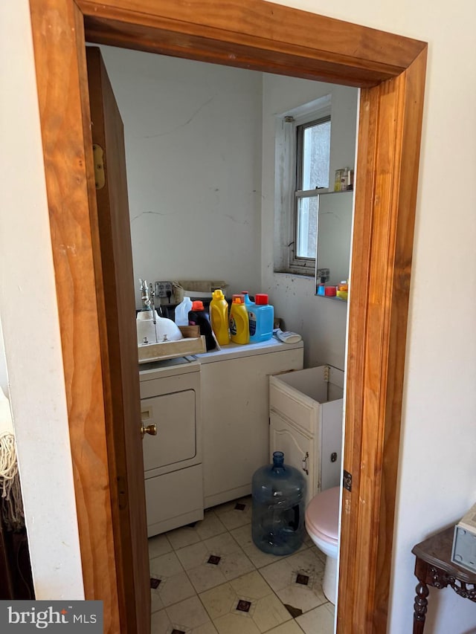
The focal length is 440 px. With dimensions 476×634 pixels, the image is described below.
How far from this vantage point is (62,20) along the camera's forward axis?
682 millimetres

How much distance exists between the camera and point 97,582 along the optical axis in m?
0.89

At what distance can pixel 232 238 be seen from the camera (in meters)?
2.69

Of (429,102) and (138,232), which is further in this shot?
(138,232)

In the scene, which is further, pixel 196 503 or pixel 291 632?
pixel 196 503

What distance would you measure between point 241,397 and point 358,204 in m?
1.39

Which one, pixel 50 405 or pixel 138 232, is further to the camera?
pixel 138 232

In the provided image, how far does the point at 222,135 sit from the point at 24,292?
209cm

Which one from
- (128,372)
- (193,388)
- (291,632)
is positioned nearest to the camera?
(128,372)

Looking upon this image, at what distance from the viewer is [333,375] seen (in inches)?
92.0

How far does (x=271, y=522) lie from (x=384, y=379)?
1384 mm

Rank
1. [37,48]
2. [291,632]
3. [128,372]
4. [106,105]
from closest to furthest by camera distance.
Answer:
1. [37,48]
2. [106,105]
3. [128,372]
4. [291,632]

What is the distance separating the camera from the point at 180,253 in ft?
8.41

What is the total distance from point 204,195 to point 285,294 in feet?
2.48

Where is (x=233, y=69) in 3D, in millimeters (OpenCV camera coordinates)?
(-27, -1402, 2492)

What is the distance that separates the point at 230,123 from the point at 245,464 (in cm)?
194

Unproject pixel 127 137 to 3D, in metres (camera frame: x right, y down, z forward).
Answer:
(-0.58, -0.95, 2.32)

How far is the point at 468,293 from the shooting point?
122 cm

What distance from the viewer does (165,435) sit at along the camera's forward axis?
2.07 metres

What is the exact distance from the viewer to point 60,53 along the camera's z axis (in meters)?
0.69

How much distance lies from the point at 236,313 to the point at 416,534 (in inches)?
53.9

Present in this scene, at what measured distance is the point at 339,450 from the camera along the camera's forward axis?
210cm

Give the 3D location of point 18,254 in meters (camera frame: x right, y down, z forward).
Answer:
(-0.36, -0.10, 0.73)
